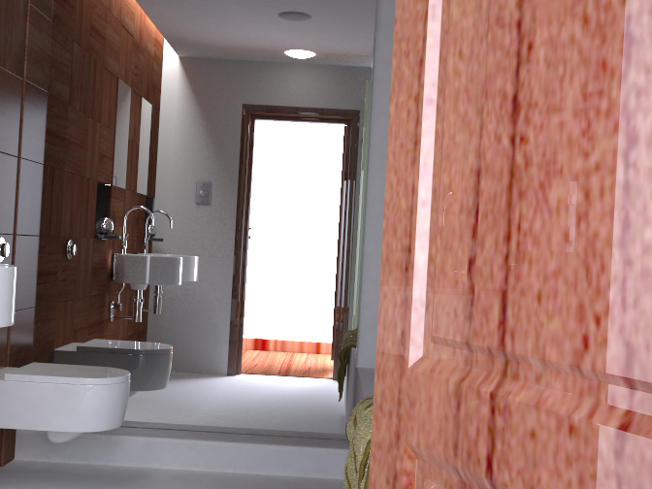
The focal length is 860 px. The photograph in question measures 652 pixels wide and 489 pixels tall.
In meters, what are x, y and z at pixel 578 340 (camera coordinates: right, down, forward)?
(0.23, 0.09, 0.79)

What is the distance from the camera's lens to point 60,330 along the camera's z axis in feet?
12.5

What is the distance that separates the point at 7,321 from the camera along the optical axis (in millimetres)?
2380

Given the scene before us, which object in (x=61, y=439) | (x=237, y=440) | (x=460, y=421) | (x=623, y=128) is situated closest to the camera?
(x=623, y=128)

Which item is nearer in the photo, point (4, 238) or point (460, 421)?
point (460, 421)

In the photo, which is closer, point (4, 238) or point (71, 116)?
point (4, 238)

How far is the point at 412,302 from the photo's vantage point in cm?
105

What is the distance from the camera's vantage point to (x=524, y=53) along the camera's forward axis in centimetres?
88

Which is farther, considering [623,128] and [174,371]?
[174,371]

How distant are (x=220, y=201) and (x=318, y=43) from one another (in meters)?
0.83

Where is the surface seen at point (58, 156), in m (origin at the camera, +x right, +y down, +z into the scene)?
(-1.19, -0.39, 3.81)

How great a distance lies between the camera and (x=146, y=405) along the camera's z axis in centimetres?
380

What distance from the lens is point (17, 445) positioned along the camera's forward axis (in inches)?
144

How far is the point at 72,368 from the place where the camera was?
341 cm

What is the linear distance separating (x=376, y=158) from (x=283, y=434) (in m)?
1.29

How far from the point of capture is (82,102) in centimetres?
381

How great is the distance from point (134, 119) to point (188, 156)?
293 millimetres

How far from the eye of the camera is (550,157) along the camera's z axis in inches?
32.9

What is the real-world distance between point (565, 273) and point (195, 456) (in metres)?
3.07

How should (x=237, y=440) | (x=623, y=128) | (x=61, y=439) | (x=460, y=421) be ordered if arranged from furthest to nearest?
1. (x=237, y=440)
2. (x=61, y=439)
3. (x=460, y=421)
4. (x=623, y=128)

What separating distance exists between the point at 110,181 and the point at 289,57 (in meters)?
0.97

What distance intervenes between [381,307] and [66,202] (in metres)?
2.97

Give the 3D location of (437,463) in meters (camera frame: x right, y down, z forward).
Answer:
(0.13, 0.25, 0.99)
